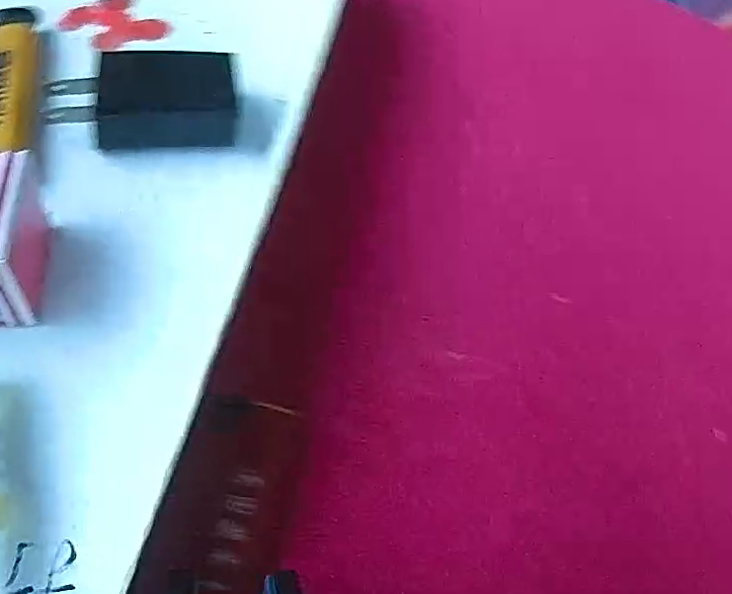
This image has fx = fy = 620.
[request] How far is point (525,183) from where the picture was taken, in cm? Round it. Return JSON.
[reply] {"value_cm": 22}
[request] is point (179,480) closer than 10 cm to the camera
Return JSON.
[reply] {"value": false}
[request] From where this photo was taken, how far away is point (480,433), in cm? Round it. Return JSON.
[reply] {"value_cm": 17}
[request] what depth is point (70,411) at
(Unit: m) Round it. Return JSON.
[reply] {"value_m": 0.14}
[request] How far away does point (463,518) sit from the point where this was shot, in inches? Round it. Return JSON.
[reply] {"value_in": 6}
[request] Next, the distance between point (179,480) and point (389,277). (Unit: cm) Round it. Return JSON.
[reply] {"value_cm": 8}
